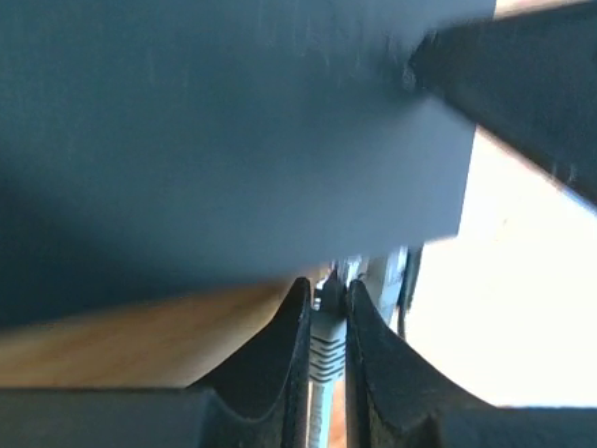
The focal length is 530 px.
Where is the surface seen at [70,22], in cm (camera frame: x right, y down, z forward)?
(-2.6, -2.3, 6.3)

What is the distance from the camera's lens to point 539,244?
410 millimetres

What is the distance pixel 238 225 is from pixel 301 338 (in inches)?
1.17

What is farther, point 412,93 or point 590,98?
point 412,93

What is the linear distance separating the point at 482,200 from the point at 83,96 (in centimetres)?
24.5

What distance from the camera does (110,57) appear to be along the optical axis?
6.7cm

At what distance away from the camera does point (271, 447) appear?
0.062m

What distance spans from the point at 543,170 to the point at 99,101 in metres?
0.077

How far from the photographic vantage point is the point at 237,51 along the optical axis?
8.5 cm

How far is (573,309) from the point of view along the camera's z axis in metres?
0.499

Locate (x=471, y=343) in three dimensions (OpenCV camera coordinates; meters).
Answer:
(0.104, 0.072, 0.313)

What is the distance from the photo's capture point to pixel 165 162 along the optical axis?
78 millimetres

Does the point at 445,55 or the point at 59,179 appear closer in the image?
the point at 59,179

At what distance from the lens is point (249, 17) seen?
0.279 feet

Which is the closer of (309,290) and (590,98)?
(590,98)

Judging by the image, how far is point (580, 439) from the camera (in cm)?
3.1

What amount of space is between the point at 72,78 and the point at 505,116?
7.4 centimetres

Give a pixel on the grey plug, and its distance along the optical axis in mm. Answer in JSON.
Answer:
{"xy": [325, 354], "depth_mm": 146}
